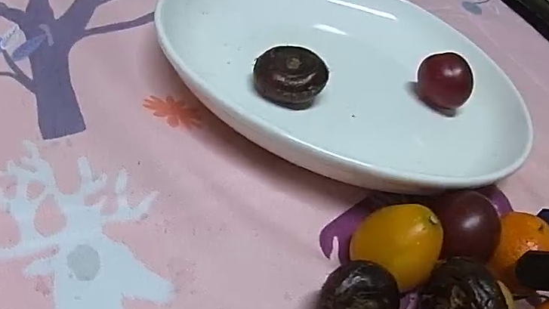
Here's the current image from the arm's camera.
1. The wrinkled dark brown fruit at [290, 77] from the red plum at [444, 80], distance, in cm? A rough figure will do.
11
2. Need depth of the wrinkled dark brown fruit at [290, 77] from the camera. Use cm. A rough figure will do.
25
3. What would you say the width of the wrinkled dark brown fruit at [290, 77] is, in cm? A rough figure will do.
4
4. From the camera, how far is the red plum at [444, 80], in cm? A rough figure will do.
29
